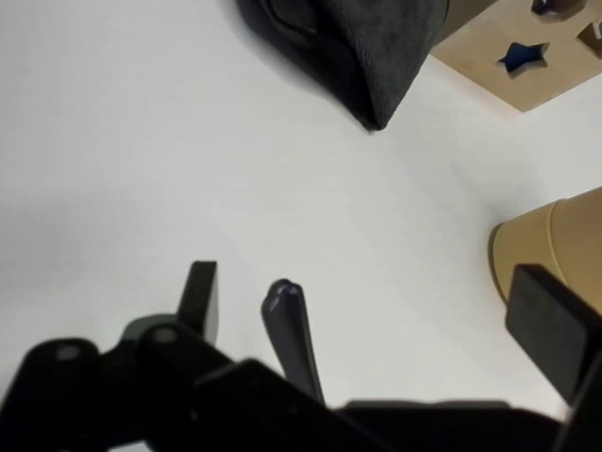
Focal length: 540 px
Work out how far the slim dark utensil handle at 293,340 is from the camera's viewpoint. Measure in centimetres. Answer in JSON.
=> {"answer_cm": 17.4}
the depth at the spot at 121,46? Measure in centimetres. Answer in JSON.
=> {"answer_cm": 27.3}
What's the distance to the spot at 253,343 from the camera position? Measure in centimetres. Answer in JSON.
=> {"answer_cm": 26.3}
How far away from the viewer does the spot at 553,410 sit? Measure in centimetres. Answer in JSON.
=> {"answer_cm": 40.4}
